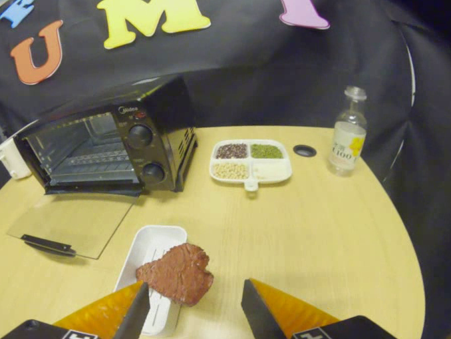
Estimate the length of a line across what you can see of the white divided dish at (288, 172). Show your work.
Physical span ≈ 16.2 cm
Edges: (209, 165), (291, 165)
Apparent span = 291 − 209 = 82 px
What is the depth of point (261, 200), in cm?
33.9
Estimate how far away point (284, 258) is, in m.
0.248
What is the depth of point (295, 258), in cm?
24.5
